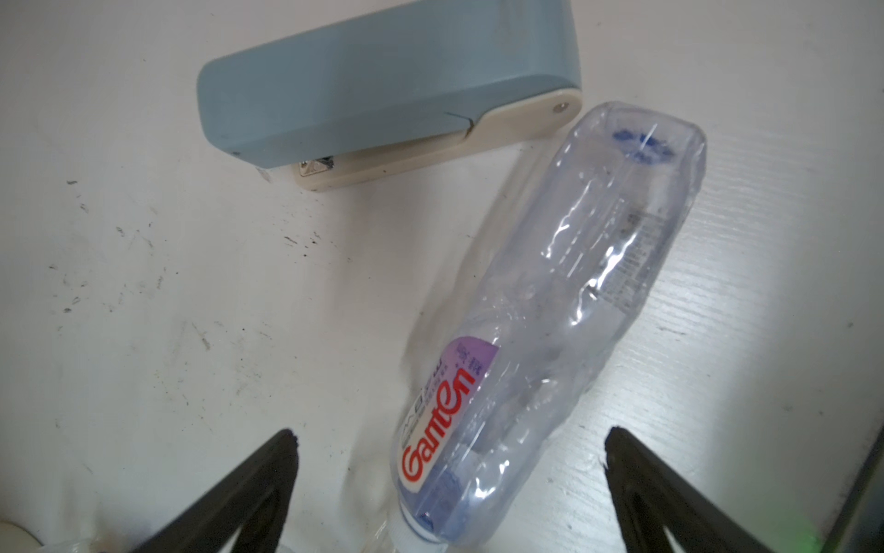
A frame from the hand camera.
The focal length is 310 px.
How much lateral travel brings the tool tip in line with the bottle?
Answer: 4.0 cm to the right
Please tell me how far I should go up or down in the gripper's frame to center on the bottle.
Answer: 3.6 cm up
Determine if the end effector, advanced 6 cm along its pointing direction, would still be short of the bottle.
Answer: no
